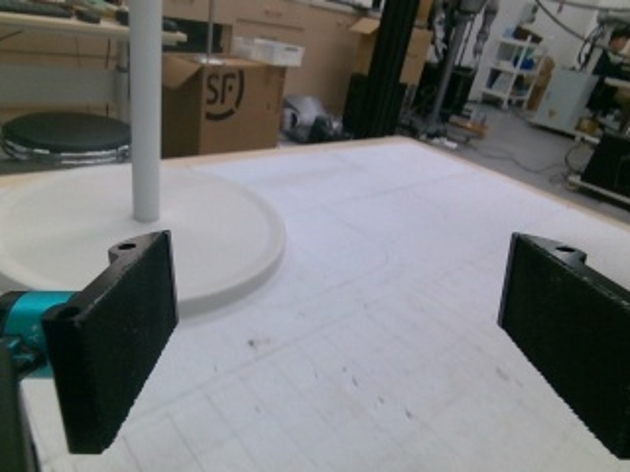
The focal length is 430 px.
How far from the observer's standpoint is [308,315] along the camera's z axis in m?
0.264

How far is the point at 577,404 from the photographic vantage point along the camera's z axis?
0.255 ft

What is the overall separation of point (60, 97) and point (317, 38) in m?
1.934

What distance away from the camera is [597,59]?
181.79 inches

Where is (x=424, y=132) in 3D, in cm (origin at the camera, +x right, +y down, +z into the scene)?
(92.7, -88.1, 367.5)

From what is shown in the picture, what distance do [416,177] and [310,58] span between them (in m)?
2.871

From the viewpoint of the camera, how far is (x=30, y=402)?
0.574ft

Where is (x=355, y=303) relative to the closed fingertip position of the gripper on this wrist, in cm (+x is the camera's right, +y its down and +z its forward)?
(2.1, 3.9, 17.2)

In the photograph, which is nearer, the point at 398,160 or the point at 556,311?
the point at 556,311

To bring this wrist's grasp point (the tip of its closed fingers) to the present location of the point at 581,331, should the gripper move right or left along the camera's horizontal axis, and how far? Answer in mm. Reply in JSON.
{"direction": "right", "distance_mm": 41}

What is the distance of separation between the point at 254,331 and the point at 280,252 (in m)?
0.079

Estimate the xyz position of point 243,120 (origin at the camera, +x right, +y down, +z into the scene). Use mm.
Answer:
(-330, -526, 1932)

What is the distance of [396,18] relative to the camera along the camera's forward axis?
4.336 feet

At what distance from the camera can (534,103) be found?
5202mm

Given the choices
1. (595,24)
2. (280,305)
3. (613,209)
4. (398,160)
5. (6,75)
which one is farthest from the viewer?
(595,24)

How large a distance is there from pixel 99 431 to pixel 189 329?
17.4cm

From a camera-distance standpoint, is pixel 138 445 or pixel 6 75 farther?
pixel 6 75

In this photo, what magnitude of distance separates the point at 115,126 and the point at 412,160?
928mm

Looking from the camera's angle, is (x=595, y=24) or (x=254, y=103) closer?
(x=254, y=103)

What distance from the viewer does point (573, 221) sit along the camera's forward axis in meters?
0.516

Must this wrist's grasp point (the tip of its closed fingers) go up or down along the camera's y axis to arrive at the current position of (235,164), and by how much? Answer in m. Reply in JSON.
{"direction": "up", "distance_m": 0.086}

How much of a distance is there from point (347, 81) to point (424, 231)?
328.9cm

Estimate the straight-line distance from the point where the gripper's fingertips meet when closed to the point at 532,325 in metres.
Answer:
0.047

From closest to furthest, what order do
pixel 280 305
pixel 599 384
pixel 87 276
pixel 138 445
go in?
1. pixel 599 384
2. pixel 138 445
3. pixel 87 276
4. pixel 280 305

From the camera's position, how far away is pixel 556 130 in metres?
4.961

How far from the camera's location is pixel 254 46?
6.589 feet

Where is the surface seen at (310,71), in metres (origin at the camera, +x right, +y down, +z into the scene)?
(-0.040, -1.230, 3.184)
